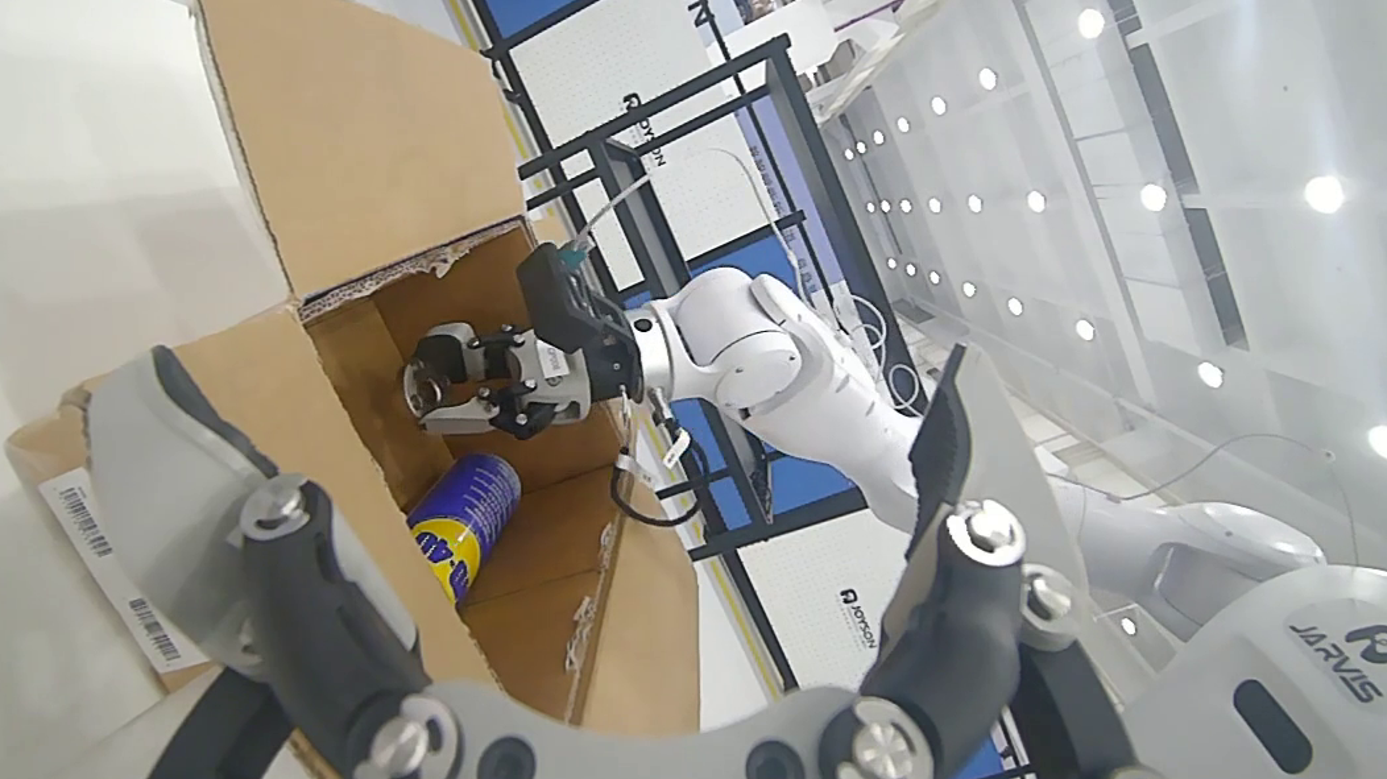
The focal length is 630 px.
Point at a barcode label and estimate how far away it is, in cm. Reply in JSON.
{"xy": [69, 494], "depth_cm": 25.0}
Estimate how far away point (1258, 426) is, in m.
4.389
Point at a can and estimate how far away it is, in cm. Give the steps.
Pixel: (467, 509)
Edge pixels: (423, 498), (494, 541)
Size in the image = √((494 − 423)² + (541 − 498)²) = 83 px
Physical size ≈ 5.9 cm
Depth = focal length × physical size / size in the image = 630 × 5.9 / 83 = 44.8 cm
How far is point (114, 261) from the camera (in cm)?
33.1
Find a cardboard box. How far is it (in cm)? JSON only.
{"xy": [361, 127], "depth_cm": 27.3}
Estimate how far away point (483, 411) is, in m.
0.448
